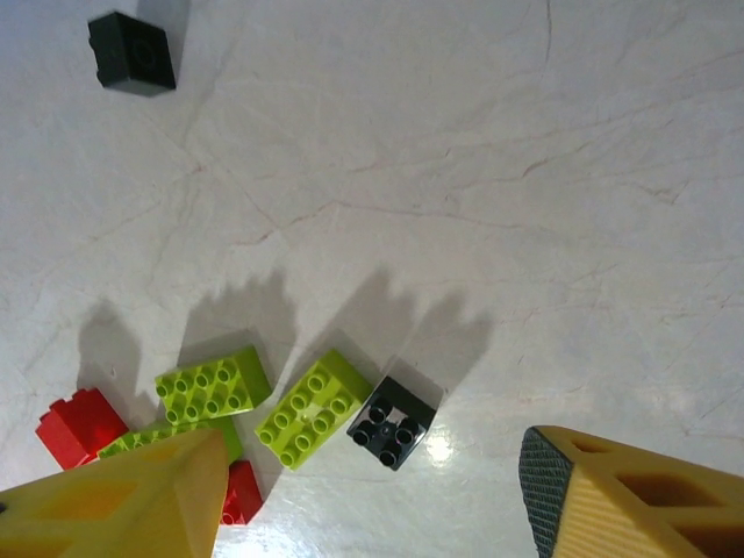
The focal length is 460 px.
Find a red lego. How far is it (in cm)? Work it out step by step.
Location: (81, 424)
Edges: (58, 400), (97, 451)
Apparent size = √((97 - 58)² + (451 - 400)²) = 64 px
Actual size ≈ 4.2 cm
Distance = focal length · actual size / apparent size = 460 · 4.2 / 64 = 30.2 cm
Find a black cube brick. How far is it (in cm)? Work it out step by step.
Location: (130, 47)
Edges: (97, 61), (167, 47)
Apparent size = √((167 - 97)² + (61 - 47)²) = 71 px
Actual size ≈ 3.6 cm
Distance = focal length · actual size / apparent size = 460 · 3.6 / 71 = 23.3 cm
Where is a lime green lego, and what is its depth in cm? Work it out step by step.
Location: (331, 390)
Edges: (292, 389), (333, 431)
Apparent size = √((333 - 292)² + (431 - 389)²) = 59 px
Actual size ≈ 3.0 cm
Distance = focal length · actual size / apparent size = 460 · 3.0 / 59 = 23.4 cm
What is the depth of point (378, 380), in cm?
24.2
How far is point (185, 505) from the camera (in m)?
0.073
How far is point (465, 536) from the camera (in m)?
0.243
